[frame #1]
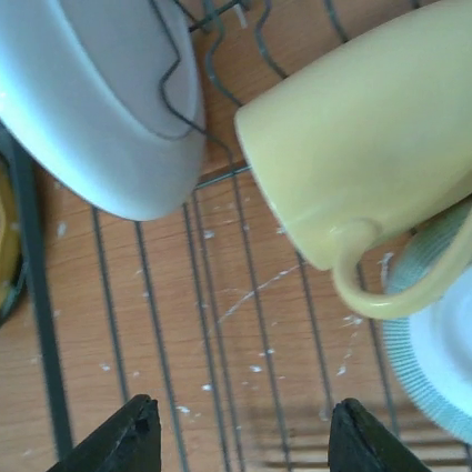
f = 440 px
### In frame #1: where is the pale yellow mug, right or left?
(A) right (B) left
A

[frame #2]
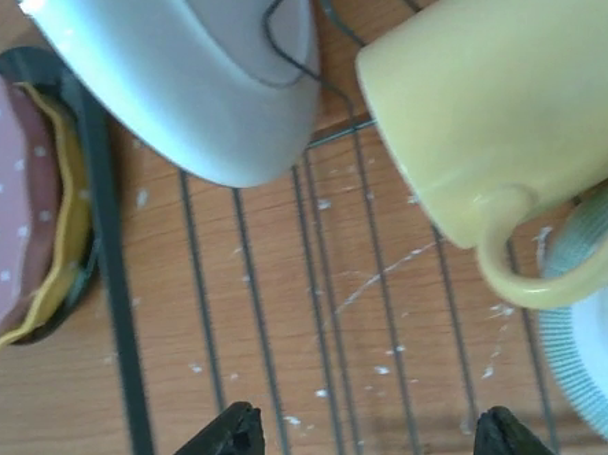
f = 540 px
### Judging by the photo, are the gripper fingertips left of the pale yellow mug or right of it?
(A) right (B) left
B

